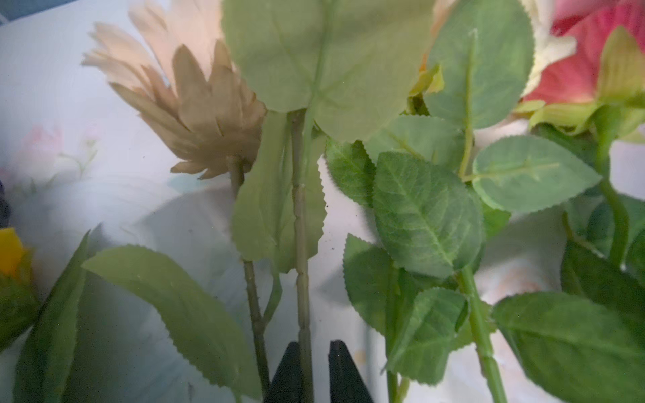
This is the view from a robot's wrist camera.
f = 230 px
1. distance camera the surface at x=544, y=246
Reply in plain English.
I'd estimate 0.116 meters.
2. distance camera the surface at x=163, y=100
Reply in plain English.
I'd estimate 0.082 meters.
3. distance camera the surface at x=558, y=388
Reply in plain English.
I'd estimate 0.074 meters.
4. distance camera the surface at x=582, y=113
Reply in plain English.
I'd estimate 0.108 meters.
5. distance camera the surface at x=207, y=182
Reply in plain English.
I'd estimate 0.131 meters.
6. distance camera the surface at x=323, y=181
Reply in plain English.
I'd estimate 0.128 meters.
